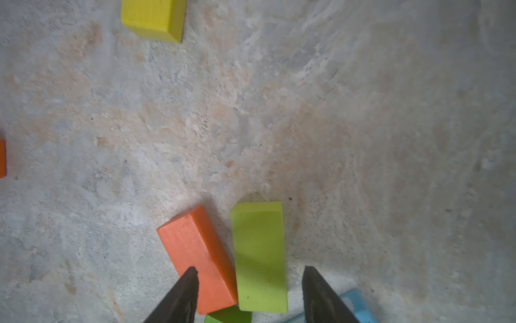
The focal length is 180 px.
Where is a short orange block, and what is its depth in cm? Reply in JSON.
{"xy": [198, 260], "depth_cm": 11.4}
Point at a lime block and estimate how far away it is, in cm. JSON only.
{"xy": [258, 257], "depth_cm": 10.7}
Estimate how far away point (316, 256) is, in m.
0.117
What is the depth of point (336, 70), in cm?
10.0
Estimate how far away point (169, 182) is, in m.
0.125
